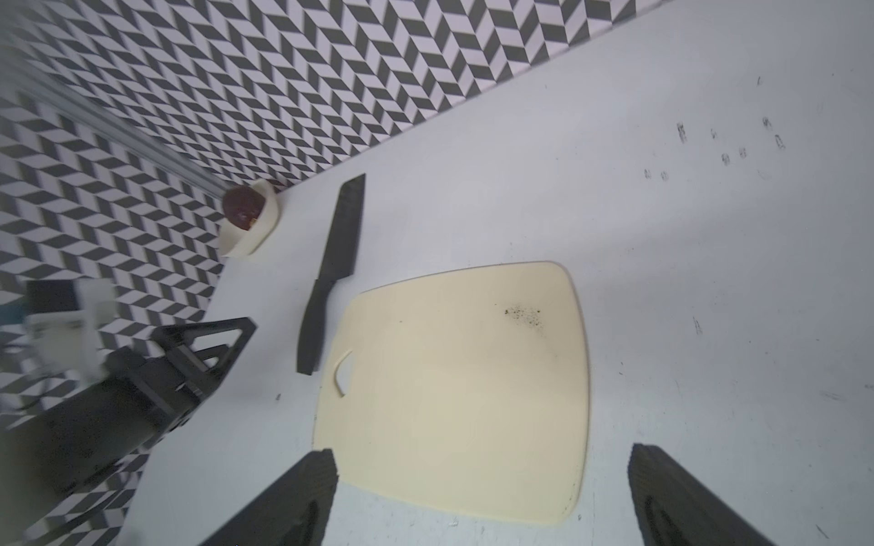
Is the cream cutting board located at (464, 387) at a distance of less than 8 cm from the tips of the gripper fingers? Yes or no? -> No.
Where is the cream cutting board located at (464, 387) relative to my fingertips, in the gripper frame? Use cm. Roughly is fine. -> 1 cm to the right, 11 cm down, 13 cm forward.
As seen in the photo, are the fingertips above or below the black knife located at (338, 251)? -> Below.
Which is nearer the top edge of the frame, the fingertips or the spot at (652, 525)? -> The fingertips.
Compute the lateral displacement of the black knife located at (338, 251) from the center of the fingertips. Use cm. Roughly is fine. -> 15 cm to the left.
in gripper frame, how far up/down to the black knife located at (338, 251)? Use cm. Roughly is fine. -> 7 cm down.
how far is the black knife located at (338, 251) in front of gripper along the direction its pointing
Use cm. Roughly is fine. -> 33 cm.
